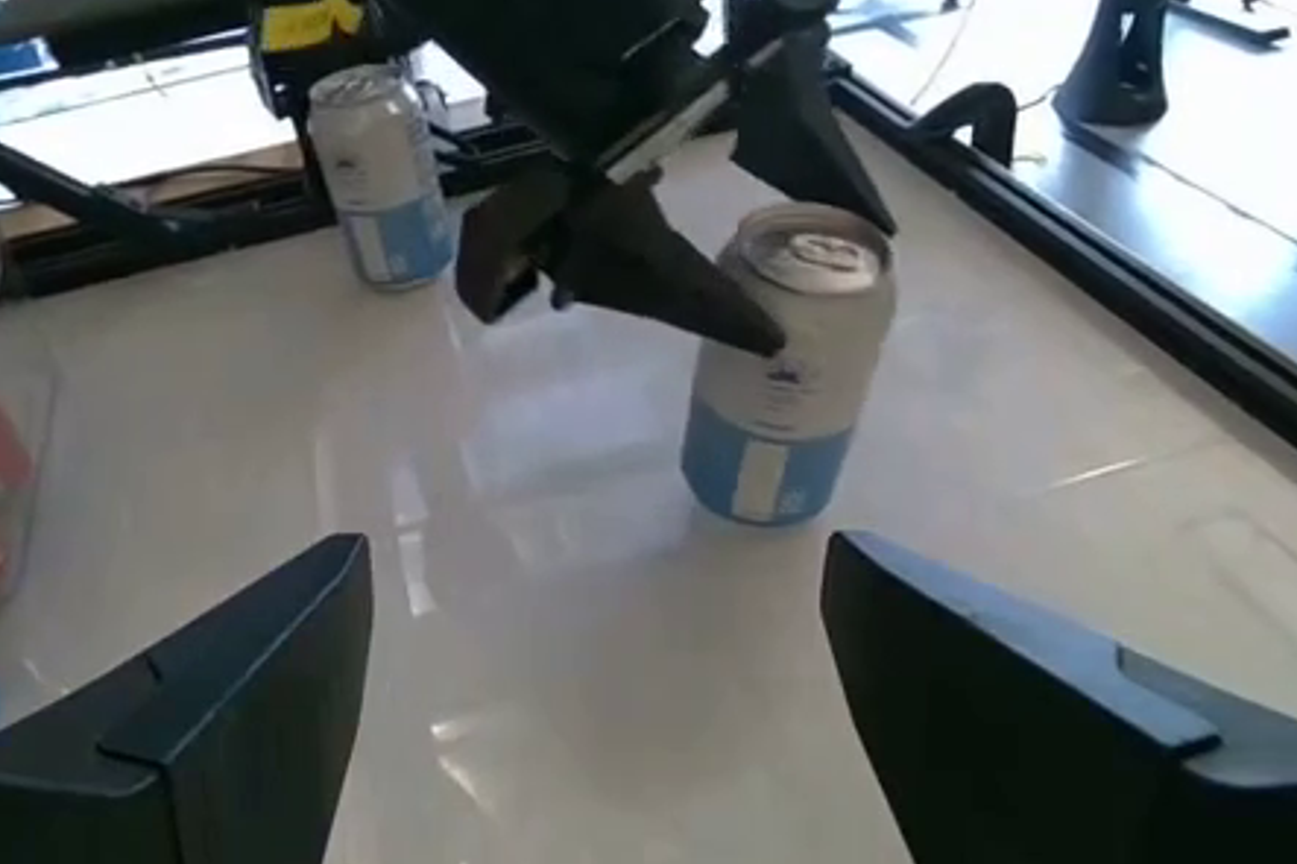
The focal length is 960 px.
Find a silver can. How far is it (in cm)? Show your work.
Position in the image: (370, 130)
Opposite edges: (350, 68), (418, 286)
Size in the image = √((418 − 350)² + (286 − 68)²) = 228 px
Real size ≈ 13.1 cm
Depth = focal length × real size ÷ size in the image = 960 × 13.1 ÷ 228 = 55.2 cm
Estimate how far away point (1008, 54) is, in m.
2.78
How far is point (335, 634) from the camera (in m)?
0.09
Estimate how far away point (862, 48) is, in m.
2.94
